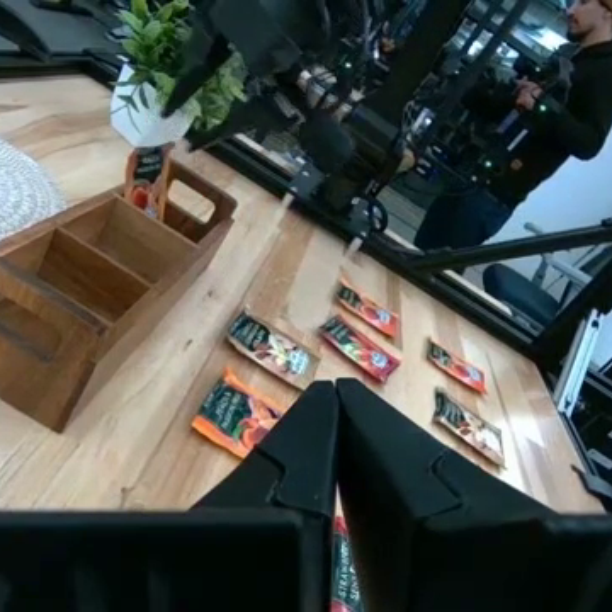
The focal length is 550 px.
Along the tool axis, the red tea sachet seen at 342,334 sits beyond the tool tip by 37.9 cm.
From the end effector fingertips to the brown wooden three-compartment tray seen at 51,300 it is 17.2 cm.
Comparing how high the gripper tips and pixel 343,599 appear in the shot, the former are higher.
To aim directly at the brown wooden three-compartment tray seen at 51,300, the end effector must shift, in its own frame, down.
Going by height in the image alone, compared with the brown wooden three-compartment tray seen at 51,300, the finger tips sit lower.
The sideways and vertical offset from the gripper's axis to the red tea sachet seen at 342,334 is 4.0 cm right and 13.9 cm down.
